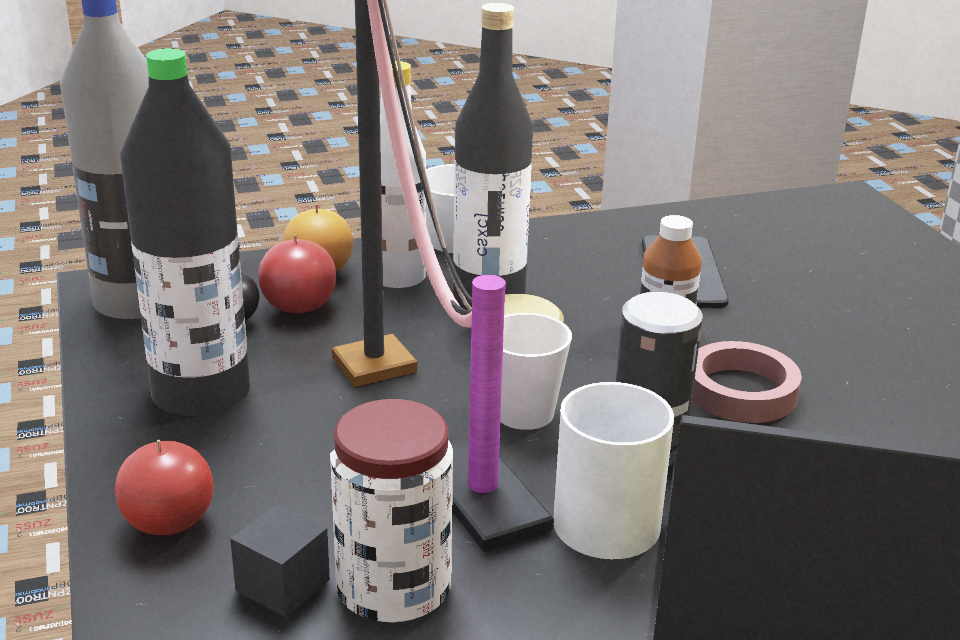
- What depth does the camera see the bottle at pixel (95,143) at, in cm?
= 113.4
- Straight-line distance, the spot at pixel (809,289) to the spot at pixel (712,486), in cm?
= 63.1
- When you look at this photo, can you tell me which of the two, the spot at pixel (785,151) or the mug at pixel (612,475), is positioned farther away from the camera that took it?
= spot at pixel (785,151)
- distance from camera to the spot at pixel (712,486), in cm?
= 73.4
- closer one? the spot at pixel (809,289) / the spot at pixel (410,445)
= spot at pixel (410,445)
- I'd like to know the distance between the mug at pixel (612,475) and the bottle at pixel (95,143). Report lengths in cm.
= 58.3
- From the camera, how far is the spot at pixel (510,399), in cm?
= 105.5
